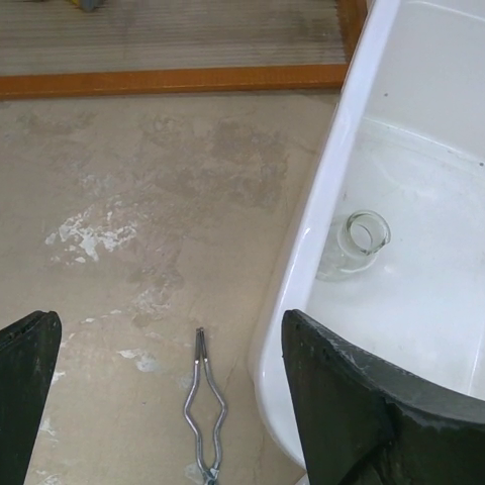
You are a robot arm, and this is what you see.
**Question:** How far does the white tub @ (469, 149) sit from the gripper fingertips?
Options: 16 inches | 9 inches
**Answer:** 16 inches

